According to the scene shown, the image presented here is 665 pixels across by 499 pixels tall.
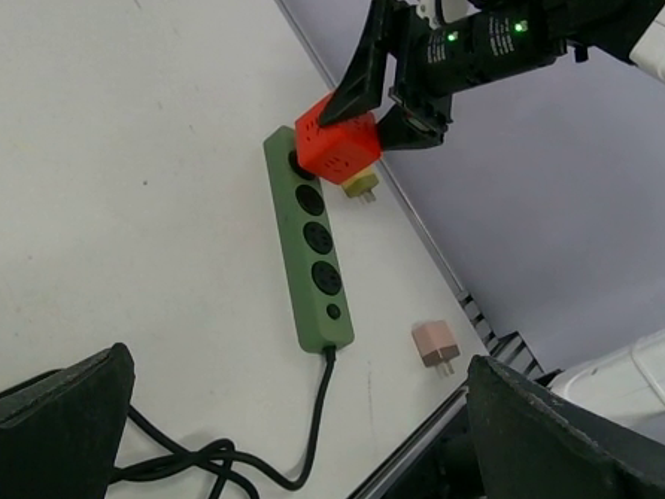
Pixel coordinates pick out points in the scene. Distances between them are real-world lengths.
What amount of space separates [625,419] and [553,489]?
41.5cm

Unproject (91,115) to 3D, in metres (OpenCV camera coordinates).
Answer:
(-0.207, -0.115, 0.506)

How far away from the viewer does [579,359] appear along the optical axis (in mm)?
772

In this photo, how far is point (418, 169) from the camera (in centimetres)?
84.2

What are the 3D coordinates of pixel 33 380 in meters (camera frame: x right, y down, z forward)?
(-0.192, 0.084, 0.364)

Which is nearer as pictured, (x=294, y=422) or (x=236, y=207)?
(x=294, y=422)

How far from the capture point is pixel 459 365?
69.3 cm

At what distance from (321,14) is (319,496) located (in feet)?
2.230

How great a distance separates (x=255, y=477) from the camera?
1.436 feet

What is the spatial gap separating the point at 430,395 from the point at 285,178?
27.9 cm

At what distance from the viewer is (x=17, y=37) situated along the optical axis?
0.493 m

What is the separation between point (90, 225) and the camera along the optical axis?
0.451 metres

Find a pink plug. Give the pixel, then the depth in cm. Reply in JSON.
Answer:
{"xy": [436, 343], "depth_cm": 64.2}

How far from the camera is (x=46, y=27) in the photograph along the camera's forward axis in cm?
52.0

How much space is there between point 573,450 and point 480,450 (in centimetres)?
5.1

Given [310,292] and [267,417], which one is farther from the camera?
[310,292]

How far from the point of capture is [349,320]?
55.8cm

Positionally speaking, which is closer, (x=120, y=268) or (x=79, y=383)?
(x=79, y=383)

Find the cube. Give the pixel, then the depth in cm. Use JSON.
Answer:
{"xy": [337, 139], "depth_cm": 55.4}
